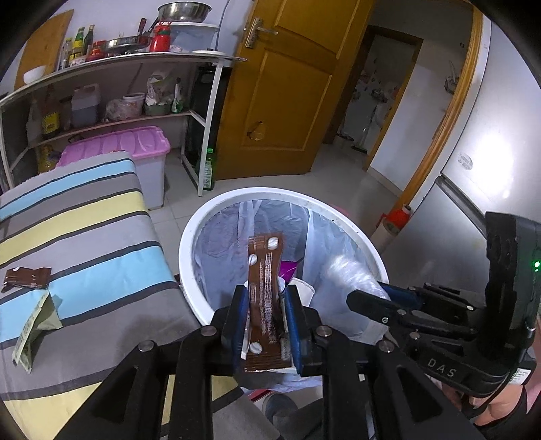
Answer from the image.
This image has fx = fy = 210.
What is the Euclidean distance between the brown coffee sachet at pixel [265, 267] and the wooden door at pixel [287, 84] in inches? Round it. Leave out the unit. 47
From where this photo was taken, how far away is the white trash bin at pixel [189, 244] in inches? Round it. Leave out the unit. 7
Is the wooden door at pixel [287, 84] nearer to the camera than the brown coffee sachet at pixel [265, 267], or the other way round? brown coffee sachet
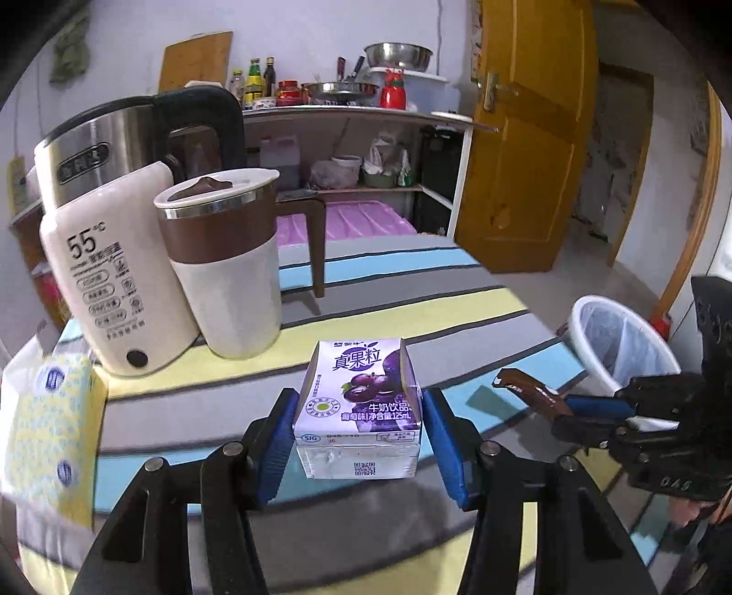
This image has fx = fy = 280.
What is the Euclidean distance between the spot at [341, 208] and the spot at [266, 426] in inches? Round it. Leave out the unit. 41
From where this photo was taken, how far away is the milk carton at pixel [358, 407] in inches? Round it. Leave out the unit. 4
Is the spot at [266, 426] nearer to the camera than the spot at [305, 129], or the other way round? spot at [266, 426]
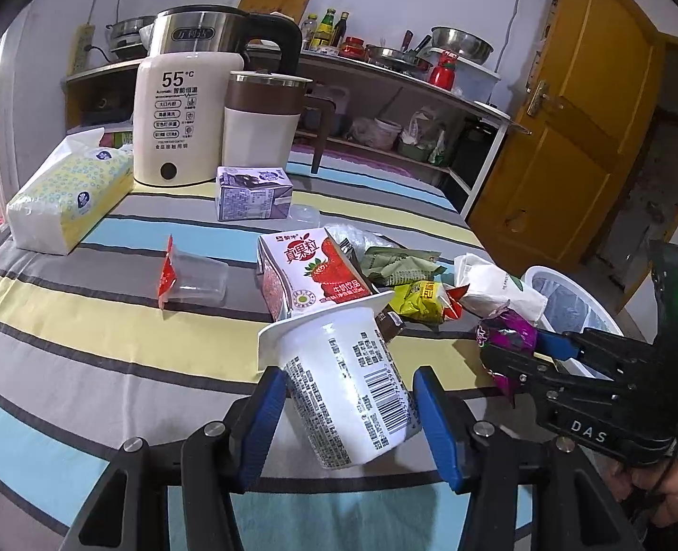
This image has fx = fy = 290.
What is the Euclidean distance between the purple carton at pixel [252, 194] and the strawberry milk carton at pixel [307, 268] in inches? Round it. Leave out the unit. 4
From where this photo was taken, how far away is the purple carton at pixel [252, 194] in inches? Round it. Leave out the unit. 10
Is the strawberry milk carton at pixel [307, 268] nearer to the camera than the white yogurt cup at pixel [349, 382], or the other way round? white yogurt cup
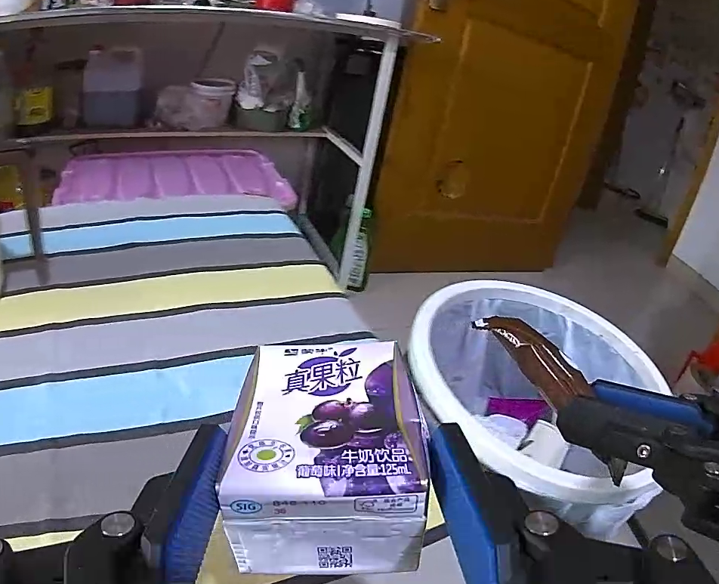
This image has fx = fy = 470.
What is the Euclidean distance between the spot at [325, 224] and the spot at [464, 199] in inches? Round it. Leave out the unit. 17
From where this photo was taken, how far away is the spot at [98, 132] in inches? Round it. Leave out the unit. 40
Is the spot at [137, 241] nearer to the camera than the spot at [360, 214], or the other way round? spot at [137, 241]
